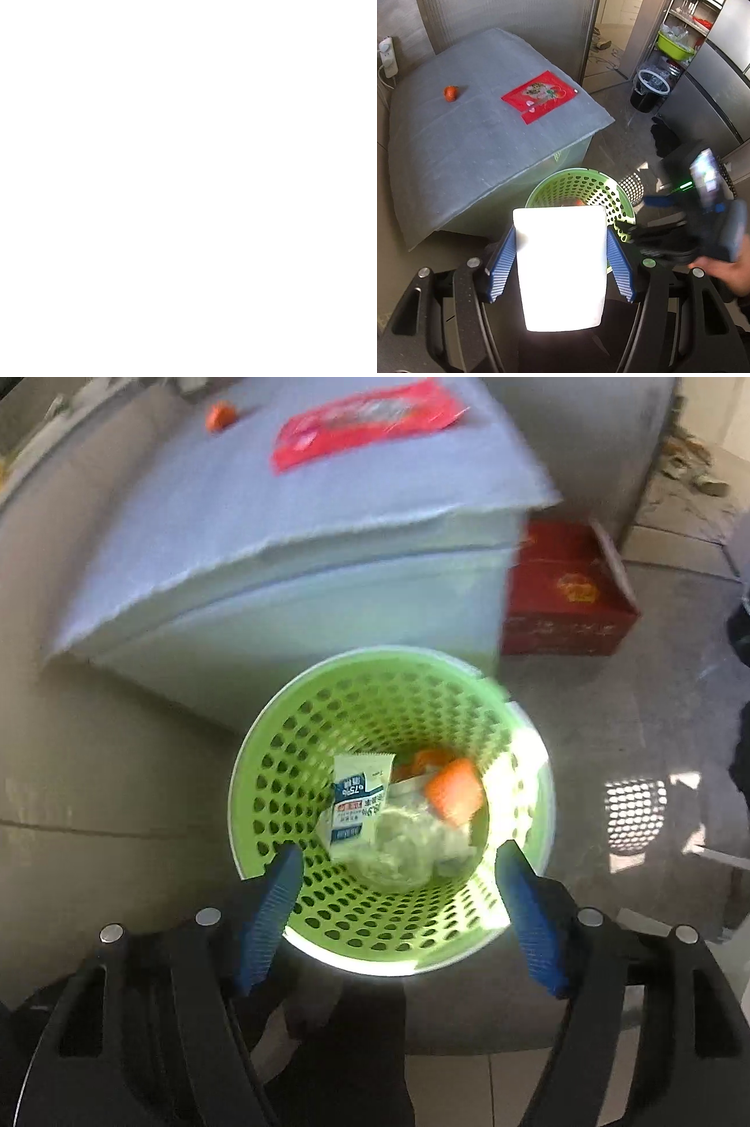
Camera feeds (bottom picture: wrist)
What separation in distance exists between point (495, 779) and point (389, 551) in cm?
27.1

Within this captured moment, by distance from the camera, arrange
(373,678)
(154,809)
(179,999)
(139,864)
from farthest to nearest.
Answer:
(154,809)
(139,864)
(373,678)
(179,999)

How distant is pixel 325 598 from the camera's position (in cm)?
22.2

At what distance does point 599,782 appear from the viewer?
0.709 metres

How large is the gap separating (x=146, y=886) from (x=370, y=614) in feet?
1.559

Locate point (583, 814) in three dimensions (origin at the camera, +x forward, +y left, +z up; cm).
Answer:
(70.4, -47.3, -14.1)

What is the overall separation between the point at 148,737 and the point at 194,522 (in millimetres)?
380

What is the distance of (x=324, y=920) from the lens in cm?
29.9

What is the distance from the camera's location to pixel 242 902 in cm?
8.2

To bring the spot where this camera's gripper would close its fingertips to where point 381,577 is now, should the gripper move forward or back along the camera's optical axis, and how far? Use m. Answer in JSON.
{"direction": "forward", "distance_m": 0.073}

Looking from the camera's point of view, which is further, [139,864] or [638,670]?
[638,670]

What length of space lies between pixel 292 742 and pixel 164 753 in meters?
0.277

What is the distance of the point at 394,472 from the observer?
136mm

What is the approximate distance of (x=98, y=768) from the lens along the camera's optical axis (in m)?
0.356

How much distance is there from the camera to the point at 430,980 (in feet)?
2.245

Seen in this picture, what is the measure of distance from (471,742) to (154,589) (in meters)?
0.336

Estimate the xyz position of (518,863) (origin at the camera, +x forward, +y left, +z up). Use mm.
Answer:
(92, -41, -32)

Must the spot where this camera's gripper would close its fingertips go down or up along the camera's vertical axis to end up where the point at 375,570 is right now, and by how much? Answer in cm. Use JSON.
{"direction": "up", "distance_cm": 14.8}

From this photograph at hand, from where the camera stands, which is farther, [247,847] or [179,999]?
[247,847]

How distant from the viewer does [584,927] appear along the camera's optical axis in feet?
0.211

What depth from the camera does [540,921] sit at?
2.83 inches

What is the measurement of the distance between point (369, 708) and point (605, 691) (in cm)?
69.4

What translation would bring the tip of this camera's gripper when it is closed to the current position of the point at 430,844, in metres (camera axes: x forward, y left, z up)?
(0.322, -0.063, -0.082)

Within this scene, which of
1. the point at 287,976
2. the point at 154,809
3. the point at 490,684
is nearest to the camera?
the point at 490,684

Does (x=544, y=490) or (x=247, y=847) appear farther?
(x=247, y=847)

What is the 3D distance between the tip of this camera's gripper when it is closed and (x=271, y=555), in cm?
15.0

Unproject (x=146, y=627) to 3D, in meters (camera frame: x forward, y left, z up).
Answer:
(0.210, 0.168, 0.091)
